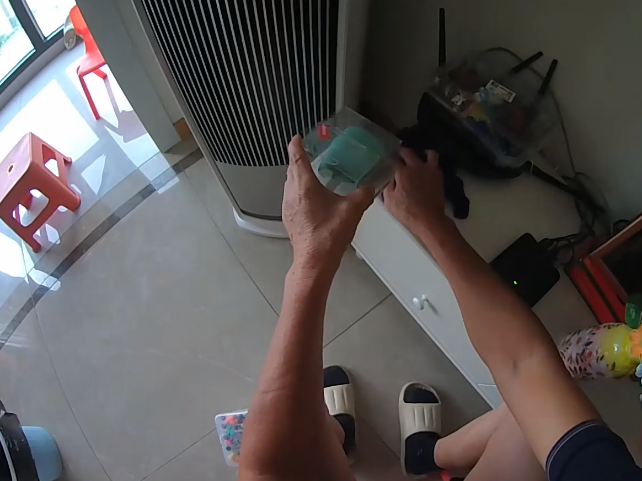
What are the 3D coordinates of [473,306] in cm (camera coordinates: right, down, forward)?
(17.9, 7.9, 36.7)

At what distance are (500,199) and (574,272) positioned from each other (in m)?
0.19

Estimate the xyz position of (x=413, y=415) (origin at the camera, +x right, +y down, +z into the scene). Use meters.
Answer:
(0.209, 0.422, 0.714)

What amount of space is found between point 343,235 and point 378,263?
45.5 centimetres

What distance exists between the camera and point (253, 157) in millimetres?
611

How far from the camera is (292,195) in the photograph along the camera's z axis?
1.191ft

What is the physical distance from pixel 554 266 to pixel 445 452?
1.381 ft

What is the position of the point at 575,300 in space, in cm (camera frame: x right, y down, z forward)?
(42.6, 10.1, 44.9)

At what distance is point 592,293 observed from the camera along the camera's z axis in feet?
1.41

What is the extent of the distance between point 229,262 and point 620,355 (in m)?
0.92

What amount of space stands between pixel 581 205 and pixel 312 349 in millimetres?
574

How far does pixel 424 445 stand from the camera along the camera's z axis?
2.217 ft

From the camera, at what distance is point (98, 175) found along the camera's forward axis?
2137 mm

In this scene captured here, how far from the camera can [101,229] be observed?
1020 mm

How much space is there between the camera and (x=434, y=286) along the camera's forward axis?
629 mm

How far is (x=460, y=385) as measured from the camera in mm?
761

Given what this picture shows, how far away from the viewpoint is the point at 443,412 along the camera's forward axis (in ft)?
2.42

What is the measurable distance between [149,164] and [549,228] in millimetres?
1207
